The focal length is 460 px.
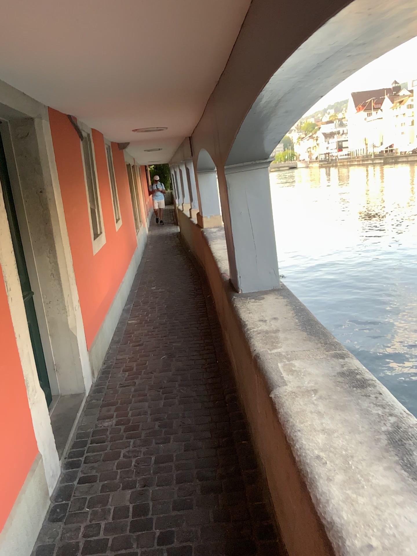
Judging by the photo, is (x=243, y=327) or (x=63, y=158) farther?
(x=63, y=158)

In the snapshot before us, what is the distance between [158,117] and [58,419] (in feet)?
8.26

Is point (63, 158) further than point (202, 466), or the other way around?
point (63, 158)

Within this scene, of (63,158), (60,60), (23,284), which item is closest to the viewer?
(60,60)

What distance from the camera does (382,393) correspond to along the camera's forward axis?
1670mm

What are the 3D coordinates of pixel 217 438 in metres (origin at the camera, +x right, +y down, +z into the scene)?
(0.04, 0.91, 2.59)

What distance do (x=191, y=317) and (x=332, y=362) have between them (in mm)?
3023

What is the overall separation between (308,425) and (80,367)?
2.17 metres

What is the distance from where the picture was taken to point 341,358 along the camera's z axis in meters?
1.98

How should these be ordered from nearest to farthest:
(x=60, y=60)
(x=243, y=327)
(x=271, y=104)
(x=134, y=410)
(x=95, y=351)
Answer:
(x=271, y=104)
(x=60, y=60)
(x=243, y=327)
(x=134, y=410)
(x=95, y=351)

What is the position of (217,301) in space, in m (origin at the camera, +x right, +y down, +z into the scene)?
(0.07, 0.24, 4.42)

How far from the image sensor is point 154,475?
7.60 ft

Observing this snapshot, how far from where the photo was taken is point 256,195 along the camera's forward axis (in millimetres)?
3039

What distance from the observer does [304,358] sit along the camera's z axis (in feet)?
6.63

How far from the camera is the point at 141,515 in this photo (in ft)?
6.75

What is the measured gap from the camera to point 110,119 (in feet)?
13.2

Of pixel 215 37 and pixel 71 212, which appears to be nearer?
pixel 215 37

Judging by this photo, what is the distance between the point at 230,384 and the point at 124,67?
213cm

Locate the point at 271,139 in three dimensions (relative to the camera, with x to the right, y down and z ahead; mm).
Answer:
(329, -727, 2455)

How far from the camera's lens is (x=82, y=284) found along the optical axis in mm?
3498

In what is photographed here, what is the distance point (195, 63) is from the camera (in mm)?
2127

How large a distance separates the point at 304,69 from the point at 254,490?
1778mm

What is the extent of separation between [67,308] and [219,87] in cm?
175
